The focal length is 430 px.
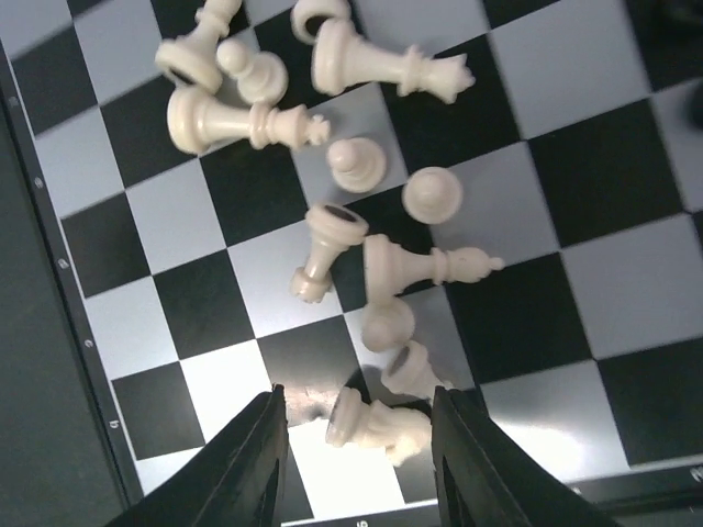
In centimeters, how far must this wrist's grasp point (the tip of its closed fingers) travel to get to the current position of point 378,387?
3.8

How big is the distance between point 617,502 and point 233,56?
0.161m

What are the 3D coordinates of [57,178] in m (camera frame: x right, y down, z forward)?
(-0.107, -0.032, 0.158)

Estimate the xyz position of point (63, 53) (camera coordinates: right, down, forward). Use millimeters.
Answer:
(-102, -76, 153)

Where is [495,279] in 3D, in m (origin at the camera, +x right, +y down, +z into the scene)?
(0.042, 0.004, 0.121)

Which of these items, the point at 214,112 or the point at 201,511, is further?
the point at 214,112

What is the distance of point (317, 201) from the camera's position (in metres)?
0.133

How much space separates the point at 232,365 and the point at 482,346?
8.1cm

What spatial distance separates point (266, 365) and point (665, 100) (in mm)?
135

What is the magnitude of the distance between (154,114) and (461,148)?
4.04 inches

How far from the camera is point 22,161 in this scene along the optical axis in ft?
0.531

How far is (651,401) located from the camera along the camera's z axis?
0.114m

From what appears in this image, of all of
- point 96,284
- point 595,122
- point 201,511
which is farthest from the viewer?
point 96,284

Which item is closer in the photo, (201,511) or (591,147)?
(201,511)

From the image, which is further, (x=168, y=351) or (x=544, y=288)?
(x=168, y=351)

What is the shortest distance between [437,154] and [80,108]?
0.128m

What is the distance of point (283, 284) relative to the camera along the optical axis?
138 millimetres

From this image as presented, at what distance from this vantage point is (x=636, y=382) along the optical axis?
4.51 inches

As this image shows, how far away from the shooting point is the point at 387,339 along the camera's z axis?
4.27 inches

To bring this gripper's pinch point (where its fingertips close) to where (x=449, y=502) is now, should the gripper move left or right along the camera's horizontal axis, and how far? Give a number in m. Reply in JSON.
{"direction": "right", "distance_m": 0.017}

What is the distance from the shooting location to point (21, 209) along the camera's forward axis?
0.182m

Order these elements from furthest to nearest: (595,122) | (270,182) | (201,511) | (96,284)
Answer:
(96,284) > (270,182) > (595,122) > (201,511)

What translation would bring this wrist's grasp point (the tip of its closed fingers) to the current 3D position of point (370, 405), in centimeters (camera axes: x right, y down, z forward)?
(0.4, 0.9, 3.2)

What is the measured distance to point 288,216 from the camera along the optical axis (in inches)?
5.34

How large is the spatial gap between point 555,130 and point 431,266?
0.049m

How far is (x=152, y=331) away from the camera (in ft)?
0.500

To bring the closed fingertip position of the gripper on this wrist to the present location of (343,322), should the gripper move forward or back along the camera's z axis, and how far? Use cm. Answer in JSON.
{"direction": "forward", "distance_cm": 3.8}
